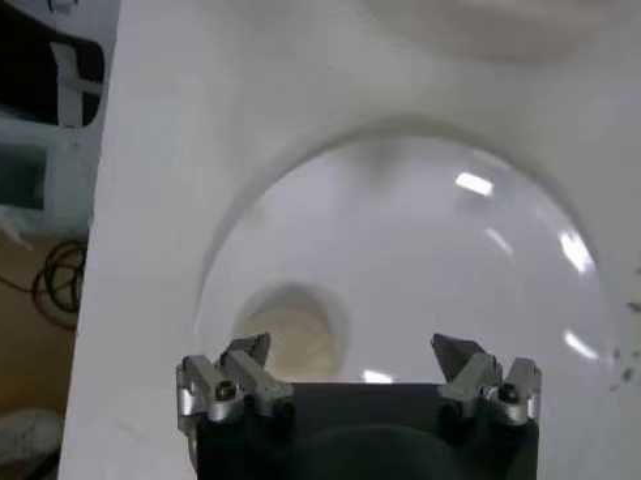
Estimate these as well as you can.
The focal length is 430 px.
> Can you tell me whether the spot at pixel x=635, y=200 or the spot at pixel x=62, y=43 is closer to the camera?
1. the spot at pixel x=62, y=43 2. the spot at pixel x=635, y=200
2
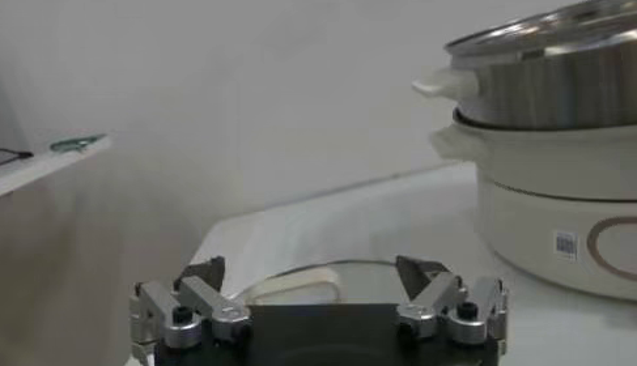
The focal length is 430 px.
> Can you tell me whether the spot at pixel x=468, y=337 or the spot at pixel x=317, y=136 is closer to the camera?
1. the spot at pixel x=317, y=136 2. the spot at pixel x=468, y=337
2
